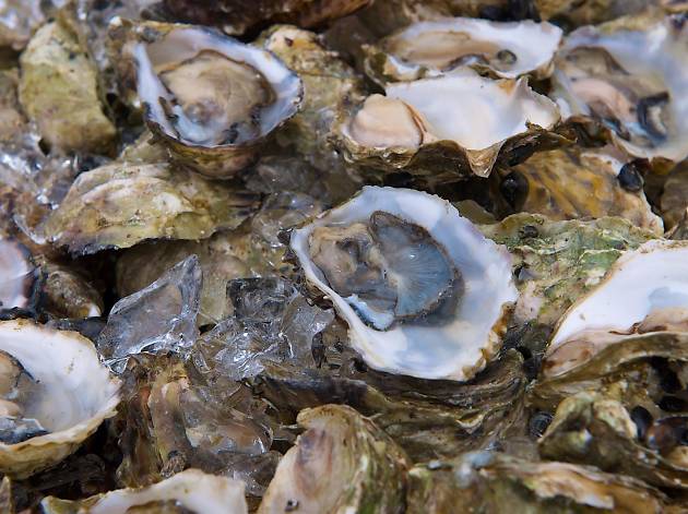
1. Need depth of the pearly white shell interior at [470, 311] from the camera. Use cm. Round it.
The camera is 40cm from the pearly white shell interior at [470, 311].
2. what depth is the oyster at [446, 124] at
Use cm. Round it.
The oyster at [446, 124] sits about 46cm away.
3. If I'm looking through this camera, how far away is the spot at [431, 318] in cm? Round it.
The depth is 40cm.
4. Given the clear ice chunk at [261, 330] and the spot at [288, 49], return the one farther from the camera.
Farther: the spot at [288, 49]
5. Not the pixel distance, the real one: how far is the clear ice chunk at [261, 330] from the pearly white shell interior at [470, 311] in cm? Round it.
I'd say 7cm.
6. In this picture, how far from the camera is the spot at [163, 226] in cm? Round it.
Depth: 44cm.
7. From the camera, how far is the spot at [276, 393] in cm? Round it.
I'd estimate 38cm.
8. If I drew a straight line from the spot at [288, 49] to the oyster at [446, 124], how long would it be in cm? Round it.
8cm or so.
